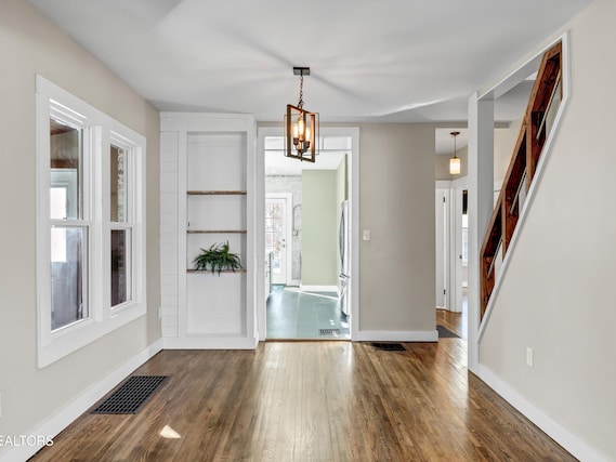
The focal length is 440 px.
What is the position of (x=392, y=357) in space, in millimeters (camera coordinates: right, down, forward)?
(855, 1284, 4434)

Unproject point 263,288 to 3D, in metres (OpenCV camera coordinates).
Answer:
(-0.51, 0.65, 4.96)

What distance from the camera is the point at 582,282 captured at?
251 centimetres

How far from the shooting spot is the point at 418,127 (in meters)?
5.12

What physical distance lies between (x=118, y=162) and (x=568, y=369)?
3796 mm

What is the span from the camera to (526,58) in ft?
10.6

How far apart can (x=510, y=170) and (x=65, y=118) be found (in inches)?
130

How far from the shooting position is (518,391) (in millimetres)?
3186

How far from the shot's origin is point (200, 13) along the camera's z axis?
2.51 meters

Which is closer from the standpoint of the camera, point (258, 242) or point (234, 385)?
point (234, 385)

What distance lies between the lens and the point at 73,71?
291 cm

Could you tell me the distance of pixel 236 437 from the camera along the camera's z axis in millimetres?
2682

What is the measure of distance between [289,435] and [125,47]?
2.80 m

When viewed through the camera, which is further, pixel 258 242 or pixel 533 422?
pixel 258 242

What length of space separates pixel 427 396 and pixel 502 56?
103 inches

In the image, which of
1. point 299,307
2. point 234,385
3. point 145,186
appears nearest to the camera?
point 234,385

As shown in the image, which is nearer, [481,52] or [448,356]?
[481,52]

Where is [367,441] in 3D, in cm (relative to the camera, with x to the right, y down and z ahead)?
(36, 127, 263)

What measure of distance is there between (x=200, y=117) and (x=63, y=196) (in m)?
2.08

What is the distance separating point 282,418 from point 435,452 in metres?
1.02

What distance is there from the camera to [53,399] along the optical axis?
2707 mm

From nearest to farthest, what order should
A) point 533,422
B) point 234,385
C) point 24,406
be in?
point 24,406
point 533,422
point 234,385

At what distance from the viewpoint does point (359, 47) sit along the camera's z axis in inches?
118
